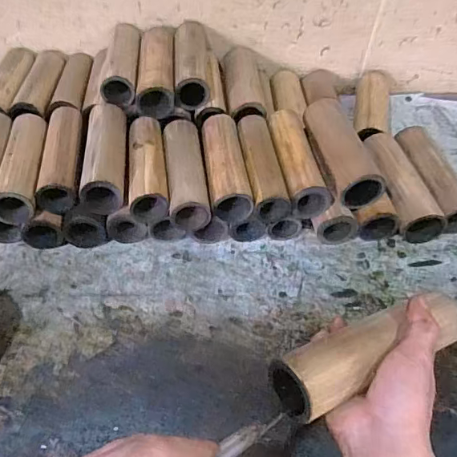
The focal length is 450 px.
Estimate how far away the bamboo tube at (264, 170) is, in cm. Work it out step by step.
Opposite edges: (245, 116), (277, 222)
Actual span ~ 15.5 cm
Span in the image = sqrt((277 - 245)**2 + (222 - 116)**2) = 111 px
Distance from the camera = focal length * actual span / span in the image = 450 * 15.5 / 111 = 62.8 cm
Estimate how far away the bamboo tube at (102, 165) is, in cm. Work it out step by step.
Opposite edges: (107, 103), (100, 214)
Actual span ~ 15.7 cm
Span in the image = sqrt((107 - 100)**2 + (214 - 103)**2) = 111 px
Distance from the camera = focal length * actual span / span in the image = 450 * 15.7 / 111 = 63.6 cm
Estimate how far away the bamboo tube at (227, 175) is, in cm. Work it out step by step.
Opposite edges: (218, 114), (234, 225)
Actual span ~ 15.6 cm
Span in the image = sqrt((234 - 218)**2 + (225 - 114)**2) = 112 px
Distance from the camera = focal length * actual span / span in the image = 450 * 15.6 / 112 = 62.7 cm
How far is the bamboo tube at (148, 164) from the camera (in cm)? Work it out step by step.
Opposite edges: (148, 117), (148, 225)
Actual span ~ 15.0 cm
Span in the image = 225 - 117 = 108 px
Distance from the camera = focal length * actual span / span in the image = 450 * 15.0 / 108 = 62.5 cm
